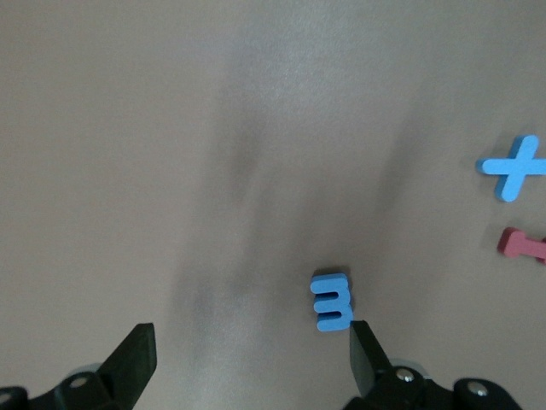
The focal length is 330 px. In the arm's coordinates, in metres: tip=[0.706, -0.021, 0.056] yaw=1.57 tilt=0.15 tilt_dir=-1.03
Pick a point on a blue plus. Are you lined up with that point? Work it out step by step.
Blue plus: pixel (520, 164)
Spot straight below the gripper: (269, 278)
Gap right in the picture ~ 0.145 m
Gap up in the picture ~ 0.076 m
Picture right, in the arm's axes = (cos(yaw), sin(yaw)) = (cos(1.57), sin(1.57)) = (0.001, 1.000)
Picture up, in the arm's axes = (-sin(yaw), cos(yaw)) = (-1.000, 0.001)
Move = gap right * picture right + gap up * picture up = 0.145 * (0.001, 1.000) + 0.076 * (-1.000, 0.001) = (-0.076, 0.145) m
New position = tip + move = (0.706, -0.021) + (-0.076, 0.145) = (0.630, 0.124) m
Length of the move = sqrt((-0.076)**2 + 0.145**2) = 0.164 m
Lined up (within 0.02 m)? 0.164 >= 0.02, so no
